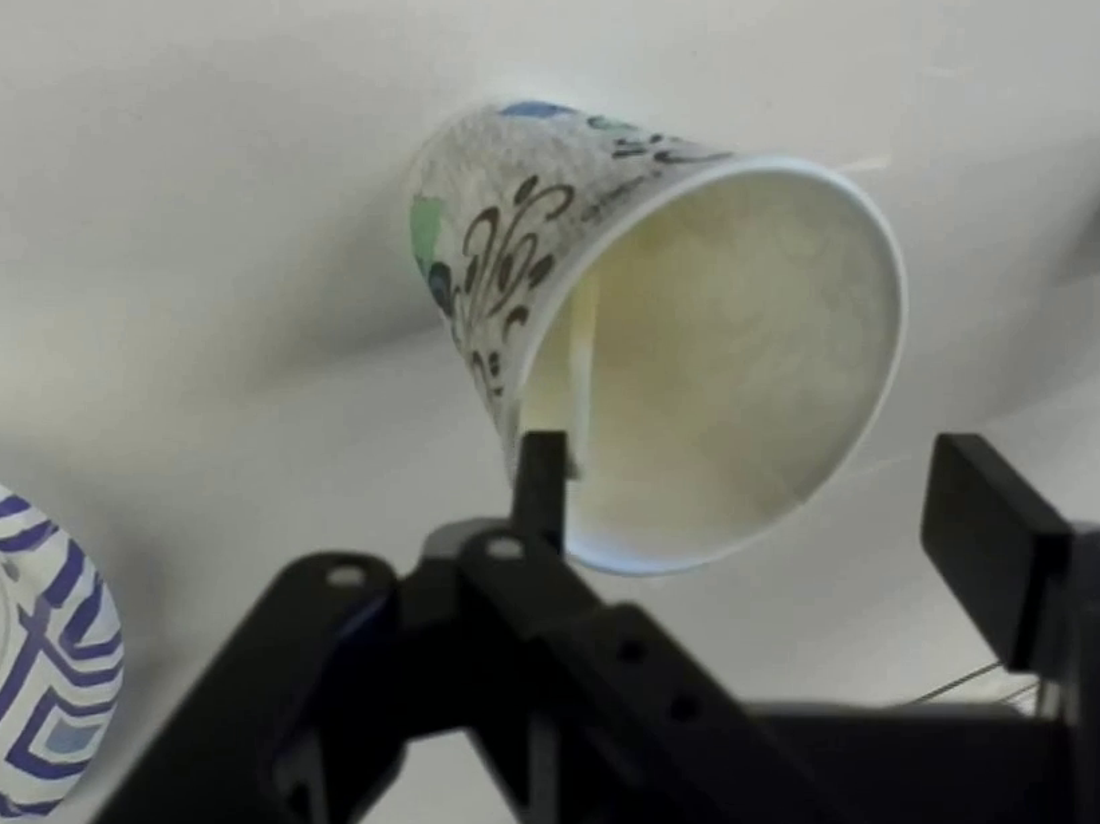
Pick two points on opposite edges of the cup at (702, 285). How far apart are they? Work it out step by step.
Physical size ≈ 8.2 cm
Edge pixels: (477, 387), (876, 208)
Apparent size = sqrt((876 - 477)^2 + (387 - 208)^2) = 437 px
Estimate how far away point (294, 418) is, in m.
0.28
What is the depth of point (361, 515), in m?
0.31
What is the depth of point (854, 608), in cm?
44.7
